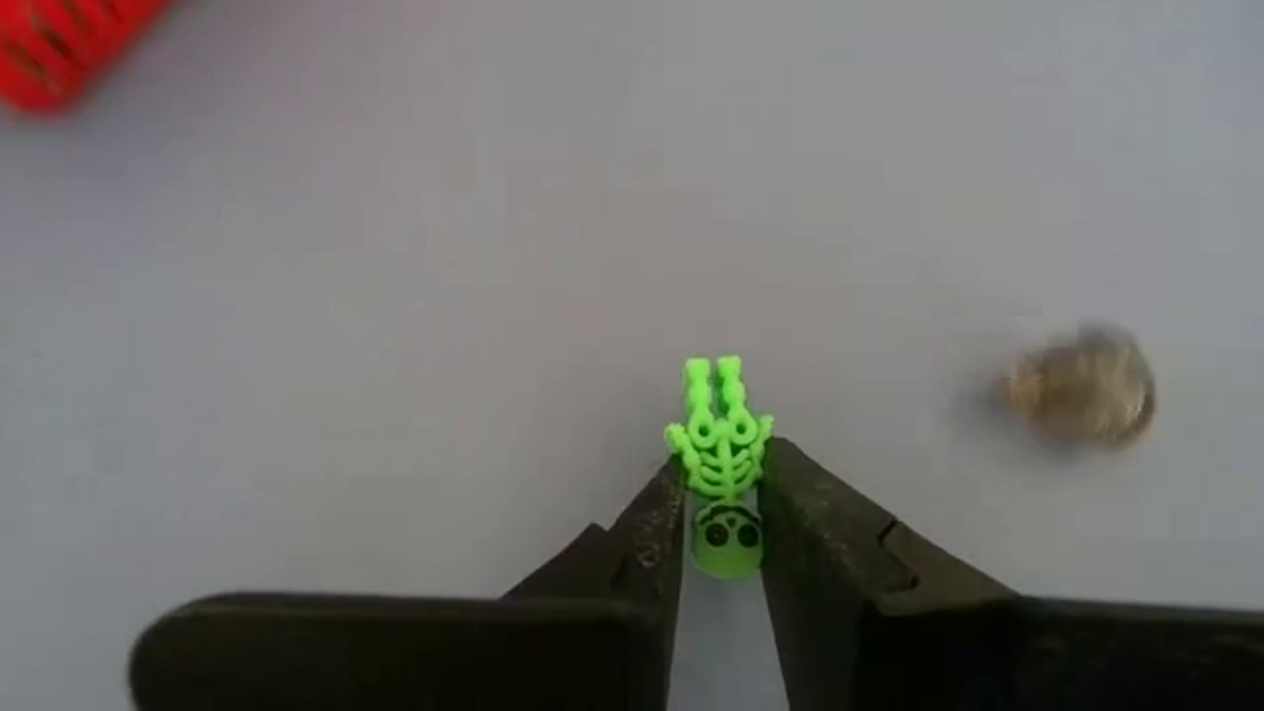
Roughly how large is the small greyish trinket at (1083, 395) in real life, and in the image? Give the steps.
Real size ≈ 2.2 cm
Endpoints: (1056, 340), (1110, 447)
Size in pixels = √((1110 - 1056)² + (447 - 340)²) = 120 px
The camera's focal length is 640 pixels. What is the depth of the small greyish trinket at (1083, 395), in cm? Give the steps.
Distance from the camera = focal length × real size / size in pixels = 640 × 2.2 / 120 = 11.7 cm
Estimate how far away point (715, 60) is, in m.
0.15
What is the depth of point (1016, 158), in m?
0.15
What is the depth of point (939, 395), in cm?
12.7
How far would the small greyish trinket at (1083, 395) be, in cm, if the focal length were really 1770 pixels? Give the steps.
Distance from the camera = focal length × real size / size in pixels = 1770 × 2.2 / 120 = 32.5 cm
